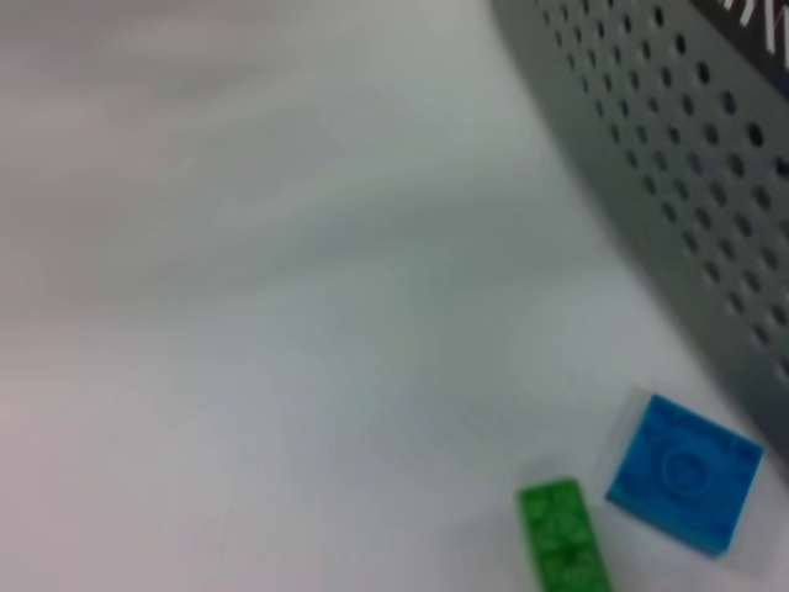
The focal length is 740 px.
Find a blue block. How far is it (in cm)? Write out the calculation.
Location: (686, 474)
Edges: (662, 528), (714, 423)
Apparent size = √((714 - 662)² + (528 - 423)²) = 117 px
Physical size ≈ 3.3 cm
Depth = focal length · physical size / apparent size = 740 · 3.3 / 117 = 20.9 cm
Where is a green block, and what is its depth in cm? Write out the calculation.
Location: (557, 524)
Edges: (531, 551), (594, 532)
Apparent size = √((594 - 531)² + (551 - 532)²) = 66 px
Physical size ≈ 1.7 cm
Depth = focal length · physical size / apparent size = 740 · 1.7 / 66 = 19.1 cm
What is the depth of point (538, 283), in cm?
24.7
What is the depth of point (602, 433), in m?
0.221
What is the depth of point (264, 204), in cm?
26.5
